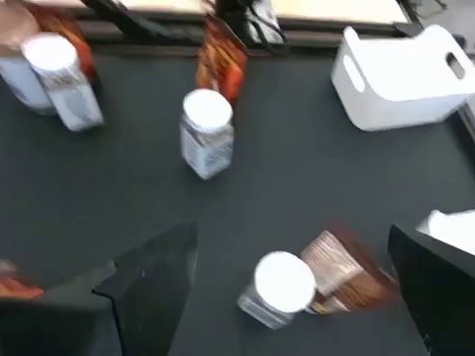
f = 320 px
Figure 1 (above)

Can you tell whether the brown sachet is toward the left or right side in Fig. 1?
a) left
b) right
b
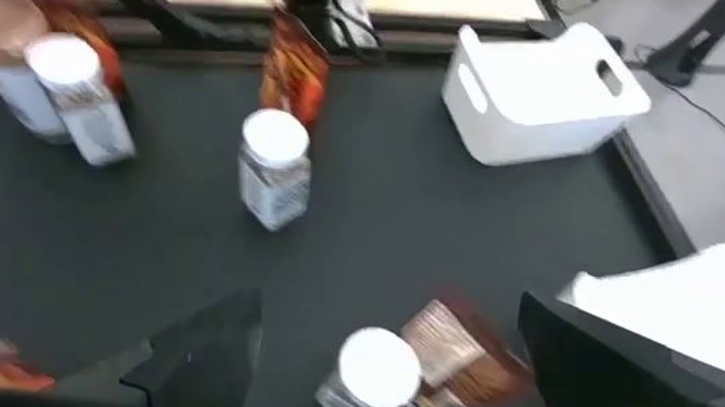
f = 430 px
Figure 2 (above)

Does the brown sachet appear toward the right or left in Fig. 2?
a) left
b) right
b
